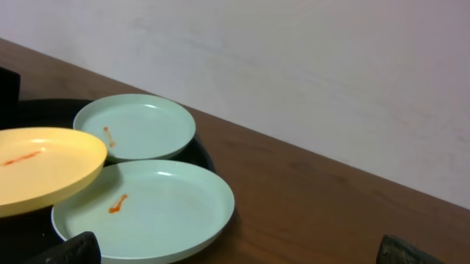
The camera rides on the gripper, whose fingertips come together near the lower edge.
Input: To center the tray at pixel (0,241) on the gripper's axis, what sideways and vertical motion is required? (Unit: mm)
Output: 218 millimeters to the left and 110 millimeters down
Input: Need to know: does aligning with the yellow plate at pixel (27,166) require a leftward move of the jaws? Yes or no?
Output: yes
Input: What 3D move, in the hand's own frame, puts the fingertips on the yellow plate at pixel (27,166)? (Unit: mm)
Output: 245 millimeters to the left, 77 millimeters down and 219 millimeters forward
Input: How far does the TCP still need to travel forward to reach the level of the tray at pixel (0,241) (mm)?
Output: roughly 129 millimeters
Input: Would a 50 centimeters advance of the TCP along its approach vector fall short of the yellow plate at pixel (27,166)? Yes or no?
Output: no
